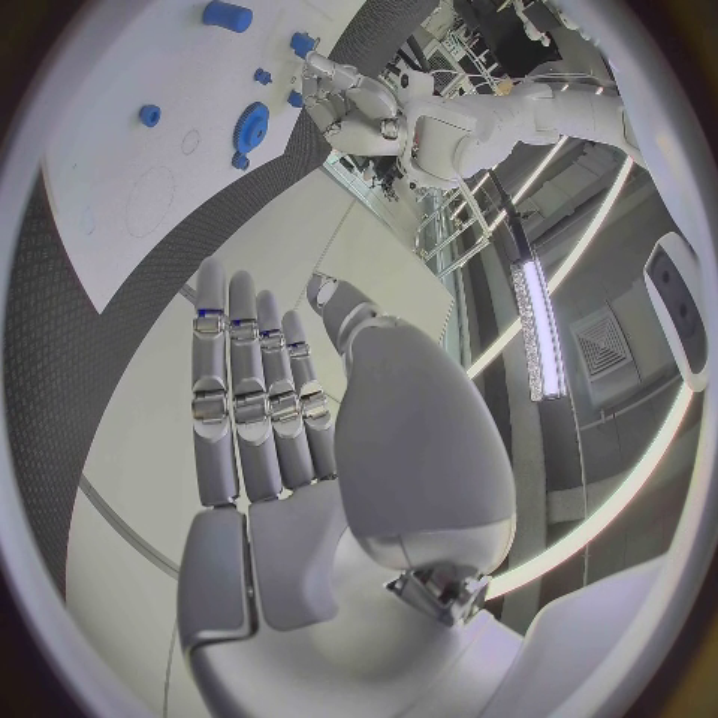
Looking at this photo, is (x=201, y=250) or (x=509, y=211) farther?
(x=509, y=211)

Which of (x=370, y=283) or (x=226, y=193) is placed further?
(x=370, y=283)

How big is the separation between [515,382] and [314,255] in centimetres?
252.5

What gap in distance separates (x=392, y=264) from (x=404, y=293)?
0.193 m

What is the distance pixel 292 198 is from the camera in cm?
112.4

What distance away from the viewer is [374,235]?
1.333 m

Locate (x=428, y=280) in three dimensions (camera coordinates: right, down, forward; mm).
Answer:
(578, -483, 1421)

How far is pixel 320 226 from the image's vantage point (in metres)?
1.264

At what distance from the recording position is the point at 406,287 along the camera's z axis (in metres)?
1.398

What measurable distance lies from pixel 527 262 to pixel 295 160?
2.451ft

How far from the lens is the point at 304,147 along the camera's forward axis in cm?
40.2

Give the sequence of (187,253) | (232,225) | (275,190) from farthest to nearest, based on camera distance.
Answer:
(275,190) → (232,225) → (187,253)

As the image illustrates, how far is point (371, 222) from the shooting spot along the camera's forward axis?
4.332 ft

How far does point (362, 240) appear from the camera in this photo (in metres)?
1.324

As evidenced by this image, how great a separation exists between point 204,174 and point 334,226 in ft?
4.175

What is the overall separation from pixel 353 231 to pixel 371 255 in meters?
0.187

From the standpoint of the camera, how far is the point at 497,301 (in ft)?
7.812

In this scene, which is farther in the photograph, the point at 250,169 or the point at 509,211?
the point at 509,211

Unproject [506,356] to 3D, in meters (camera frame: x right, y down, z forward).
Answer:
(2.065, -0.037, 2.247)

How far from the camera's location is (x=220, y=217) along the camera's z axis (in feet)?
0.923

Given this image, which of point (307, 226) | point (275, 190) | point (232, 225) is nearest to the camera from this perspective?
point (232, 225)

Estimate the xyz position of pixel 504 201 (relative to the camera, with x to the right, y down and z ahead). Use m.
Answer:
(0.551, -0.460, 0.518)

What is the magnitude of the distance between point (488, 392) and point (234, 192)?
9.274 ft
